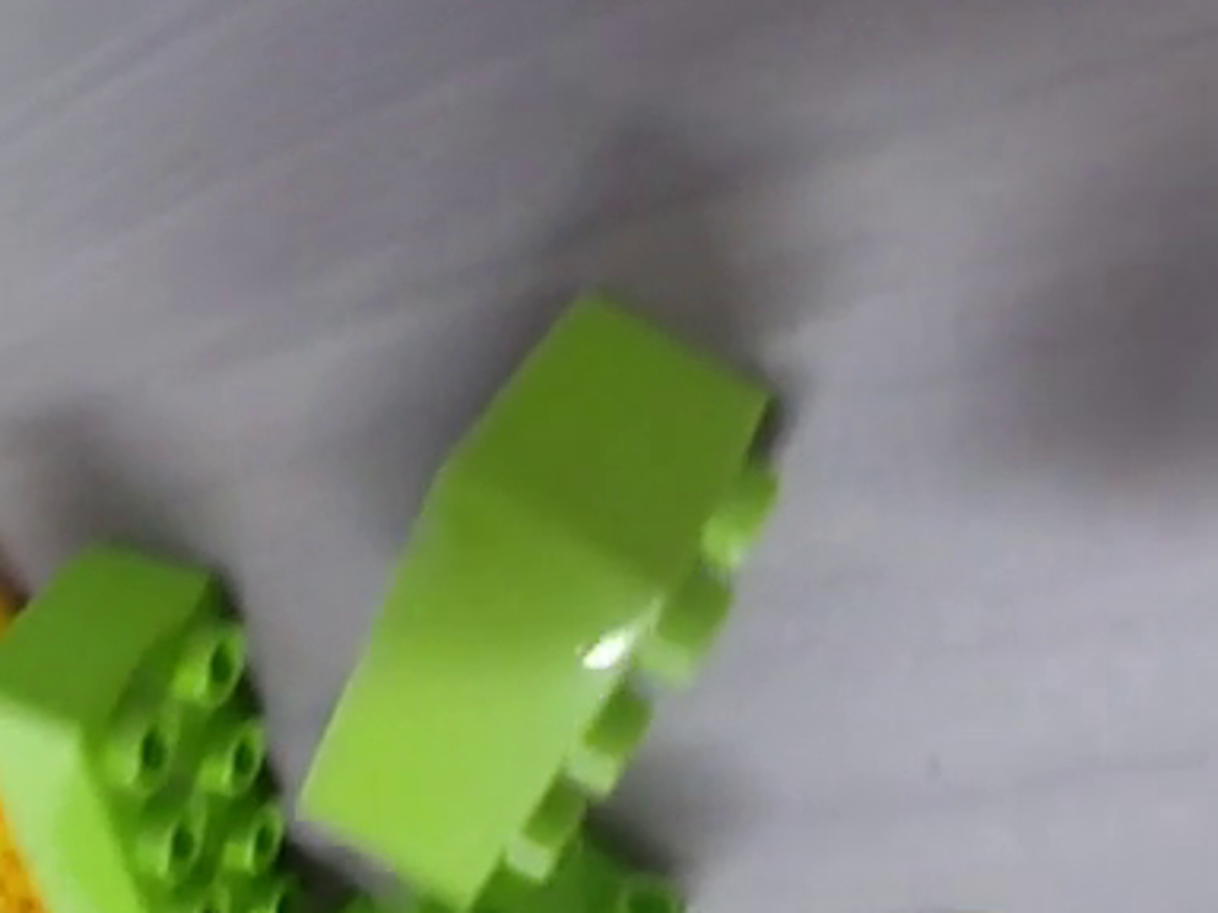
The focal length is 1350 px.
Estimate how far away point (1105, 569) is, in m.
0.12
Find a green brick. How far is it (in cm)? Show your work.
Pixel: (585, 530)
Edges: (409, 540), (670, 684)
Apparent size = sqrt((670 - 409)^2 + (684 - 540)^2) = 298 px
Physical size ≈ 2.3 cm
Distance from the camera = focal length * physical size / apparent size = 1350 * 2.3 / 298 = 10.4 cm
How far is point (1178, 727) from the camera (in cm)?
12.1
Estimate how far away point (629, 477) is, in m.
0.10
